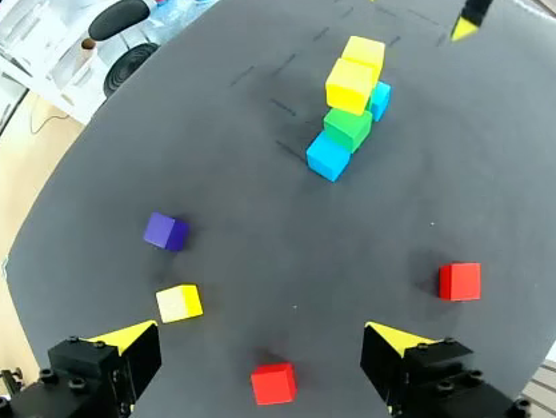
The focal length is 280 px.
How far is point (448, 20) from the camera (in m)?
0.26
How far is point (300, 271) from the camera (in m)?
0.25
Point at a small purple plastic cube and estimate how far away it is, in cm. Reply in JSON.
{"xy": [164, 233], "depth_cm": 26.3}
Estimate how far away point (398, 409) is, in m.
0.07
